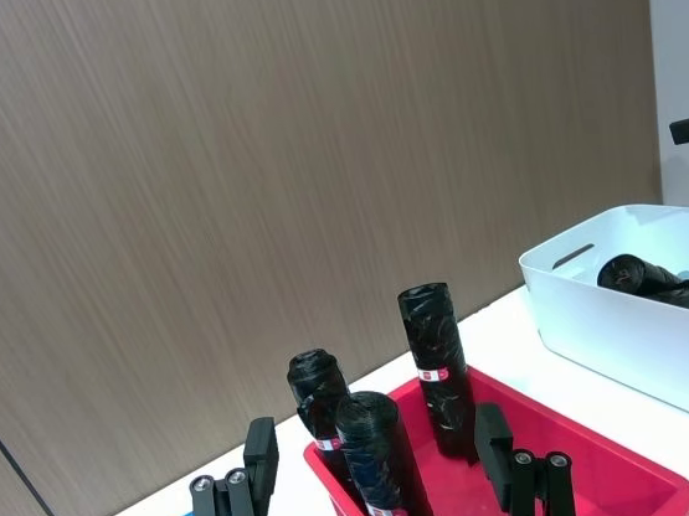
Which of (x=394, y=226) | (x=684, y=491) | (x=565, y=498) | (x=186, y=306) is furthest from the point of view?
(x=394, y=226)

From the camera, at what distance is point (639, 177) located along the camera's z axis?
810 mm

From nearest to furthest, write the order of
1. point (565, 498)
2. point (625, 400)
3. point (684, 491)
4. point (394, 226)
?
1. point (565, 498)
2. point (684, 491)
3. point (625, 400)
4. point (394, 226)

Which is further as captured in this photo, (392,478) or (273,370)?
(273,370)

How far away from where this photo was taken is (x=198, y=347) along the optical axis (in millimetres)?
541

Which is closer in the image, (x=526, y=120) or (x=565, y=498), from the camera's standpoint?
(x=565, y=498)

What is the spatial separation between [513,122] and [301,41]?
0.319 metres

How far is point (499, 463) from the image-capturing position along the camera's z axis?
0.157 metres

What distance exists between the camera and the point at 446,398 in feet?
1.424

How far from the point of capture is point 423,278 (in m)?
0.658

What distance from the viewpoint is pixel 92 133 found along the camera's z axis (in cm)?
46.3

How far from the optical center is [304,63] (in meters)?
0.538

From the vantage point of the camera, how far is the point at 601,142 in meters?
0.754

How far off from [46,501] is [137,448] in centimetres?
9.6

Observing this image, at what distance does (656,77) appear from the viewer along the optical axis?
0.771m

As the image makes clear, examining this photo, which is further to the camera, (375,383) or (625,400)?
(375,383)

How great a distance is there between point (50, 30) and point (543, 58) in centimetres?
59.3

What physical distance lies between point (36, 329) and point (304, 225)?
28.9 centimetres

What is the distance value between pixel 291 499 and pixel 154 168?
13.99 inches

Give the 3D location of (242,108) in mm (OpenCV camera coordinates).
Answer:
(-107, -157, 518)

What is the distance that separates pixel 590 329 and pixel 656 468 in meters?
0.202

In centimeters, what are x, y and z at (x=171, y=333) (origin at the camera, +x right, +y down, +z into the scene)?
(-18.5, 8.1, 52.6)

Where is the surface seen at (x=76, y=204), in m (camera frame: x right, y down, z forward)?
(-0.254, -0.051, 0.467)
